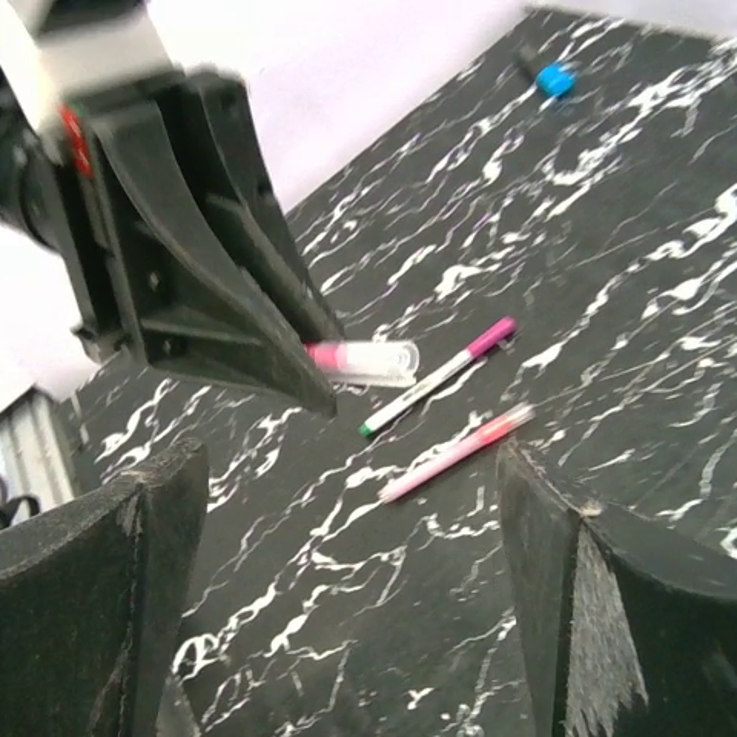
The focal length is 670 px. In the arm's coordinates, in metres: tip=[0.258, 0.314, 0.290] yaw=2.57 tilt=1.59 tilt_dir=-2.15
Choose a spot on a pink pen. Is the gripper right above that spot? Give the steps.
Pink pen: at (495, 430)
Spot straight below the gripper: (589, 732)
Error right in the image ≈ -0.022 m
Error up in the image ≈ 0.189 m
Image right, in the arm's axes = (cos(yaw), sin(yaw)) = (cos(2.57), sin(2.57)) = (-0.841, 0.541)
Image up, in the arm's axes = (-sin(yaw), cos(yaw)) = (-0.541, -0.841)
Move = error right × image right + error up × image up = -0.022 × (-0.841, 0.541) + 0.189 × (-0.541, -0.841) = (-0.084, -0.171) m
Goal = tip + move = (0.258, 0.314) + (-0.084, -0.171) = (0.174, 0.143) m
Distance to move = √((-0.084)² + (-0.171)²) = 0.191 m
Lined up (within 0.02 m)? 0.191 ≥ 0.02, so no
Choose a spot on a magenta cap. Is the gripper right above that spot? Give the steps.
Magenta cap: at (504, 329)
Spot straight below the gripper: (589, 732)
Error right in the image ≈ -0.002 m
Error up in the image ≈ 0.275 m
Image right, in the arm's axes = (cos(yaw), sin(yaw)) = (cos(2.57), sin(2.57)) = (-0.841, 0.541)
Image up, in the arm's axes = (-sin(yaw), cos(yaw)) = (-0.541, -0.841)
Move = error right × image right + error up × image up = -0.002 × (-0.841, 0.541) + 0.275 × (-0.541, -0.841) = (-0.147, -0.232) m
Goal = tip + move = (0.258, 0.314) + (-0.147, -0.232) = (0.111, 0.082) m
Distance to move = √((-0.147)² + (-0.232)²) = 0.275 m
Lined up (within 0.02 m)? 0.275 ≥ 0.02, so no
